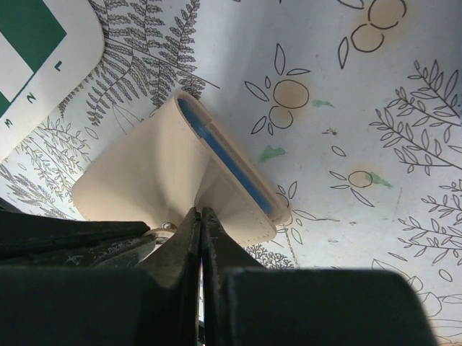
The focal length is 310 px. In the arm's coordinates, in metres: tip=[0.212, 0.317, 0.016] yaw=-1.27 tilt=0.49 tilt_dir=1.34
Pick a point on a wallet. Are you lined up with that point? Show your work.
Wallet: at (176, 167)
Going straight down, the gripper lands at: (213, 197)
Gap right in the picture ~ -0.013 m
Gap up in the picture ~ 0.023 m
Picture right, in the arm's axes = (cos(yaw), sin(yaw)) = (cos(-1.27), sin(-1.27)) = (0.296, -0.955)
Picture up, in the arm's axes = (-sin(yaw), cos(yaw)) = (0.955, 0.296)
Move = gap right * picture right + gap up * picture up = -0.013 * (0.296, -0.955) + 0.023 * (0.955, 0.296) = (0.018, 0.019) m
New position = tip + move = (0.212, 0.317) + (0.018, 0.019) = (0.230, 0.336) m
Distance to move = sqrt(0.018**2 + 0.019**2) = 0.026 m
Lined up (within 0.02 m)? 0.026 >= 0.02, so no
